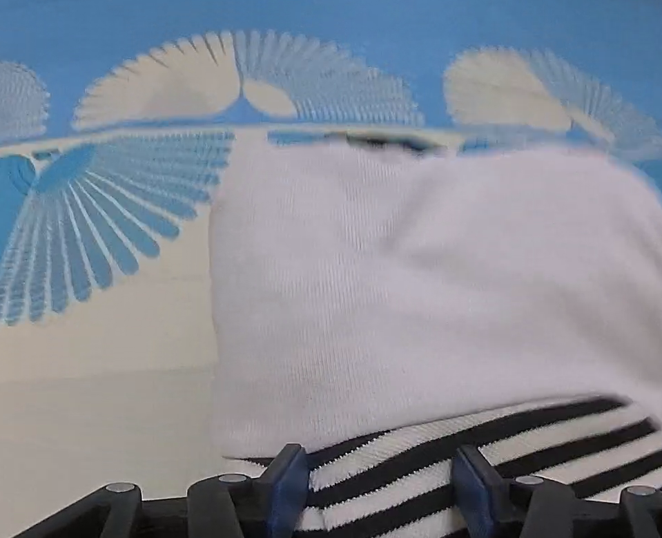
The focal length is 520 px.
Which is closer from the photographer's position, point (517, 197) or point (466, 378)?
point (466, 378)

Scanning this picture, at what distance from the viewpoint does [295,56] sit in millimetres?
407

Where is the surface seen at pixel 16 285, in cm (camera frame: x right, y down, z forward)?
(-17.5, 0.4, 24.4)

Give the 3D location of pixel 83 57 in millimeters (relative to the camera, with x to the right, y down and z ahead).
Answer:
(-219, -189, 384)

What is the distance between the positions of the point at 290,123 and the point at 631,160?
297 millimetres

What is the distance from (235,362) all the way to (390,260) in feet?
0.200

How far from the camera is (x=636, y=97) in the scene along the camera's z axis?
18.78 inches

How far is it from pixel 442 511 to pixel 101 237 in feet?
0.763

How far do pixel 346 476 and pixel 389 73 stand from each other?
0.357m

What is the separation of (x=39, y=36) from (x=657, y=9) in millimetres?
985

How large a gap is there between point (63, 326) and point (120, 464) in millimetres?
81

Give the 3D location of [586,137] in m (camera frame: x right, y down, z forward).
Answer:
(0.220, -0.122, 0.400)

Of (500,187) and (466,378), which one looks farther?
(500,187)

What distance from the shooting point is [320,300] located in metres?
0.161

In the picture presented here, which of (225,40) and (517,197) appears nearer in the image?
(517,197)

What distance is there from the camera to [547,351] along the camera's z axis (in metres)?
0.156

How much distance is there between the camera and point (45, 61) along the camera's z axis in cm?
38.0

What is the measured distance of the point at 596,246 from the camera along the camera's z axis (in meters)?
0.177

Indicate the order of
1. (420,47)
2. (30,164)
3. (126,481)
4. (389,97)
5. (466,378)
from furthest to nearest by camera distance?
(420,47) > (389,97) > (30,164) > (126,481) > (466,378)

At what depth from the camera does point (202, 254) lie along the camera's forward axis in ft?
0.870

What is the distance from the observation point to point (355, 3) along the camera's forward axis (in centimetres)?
49.2

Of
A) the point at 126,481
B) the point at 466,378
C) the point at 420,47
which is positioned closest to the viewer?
the point at 466,378

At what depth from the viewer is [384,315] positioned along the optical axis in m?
0.158
